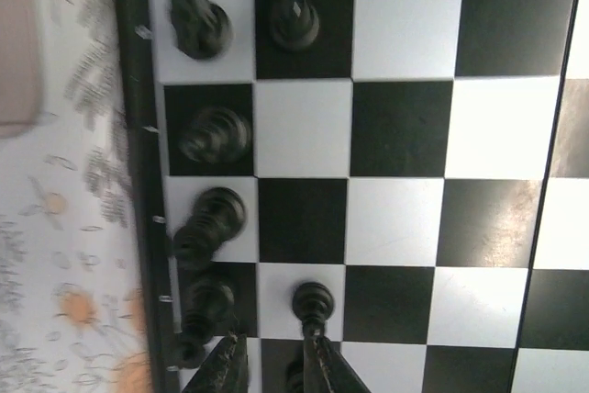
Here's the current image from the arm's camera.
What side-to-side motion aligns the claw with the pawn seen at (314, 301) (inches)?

Best guess: 0.6 in right.

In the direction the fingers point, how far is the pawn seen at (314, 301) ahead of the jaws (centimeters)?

That'd be 4.5 cm.

